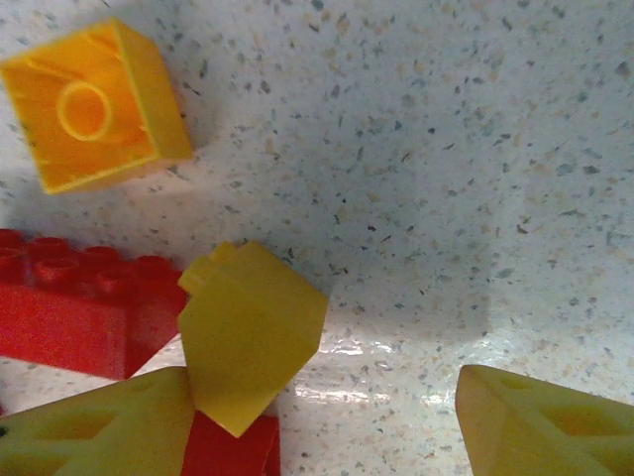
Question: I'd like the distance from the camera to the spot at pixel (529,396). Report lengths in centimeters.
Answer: 7.3 cm

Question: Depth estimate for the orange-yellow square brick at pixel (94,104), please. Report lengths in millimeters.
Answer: 95 mm

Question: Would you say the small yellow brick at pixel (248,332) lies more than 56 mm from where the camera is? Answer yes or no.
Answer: Yes

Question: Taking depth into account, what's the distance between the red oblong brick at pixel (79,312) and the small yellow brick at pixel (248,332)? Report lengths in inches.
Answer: 1.6 in

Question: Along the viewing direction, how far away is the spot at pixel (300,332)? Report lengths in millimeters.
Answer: 87 mm

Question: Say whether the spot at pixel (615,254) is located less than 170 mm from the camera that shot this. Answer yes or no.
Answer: Yes

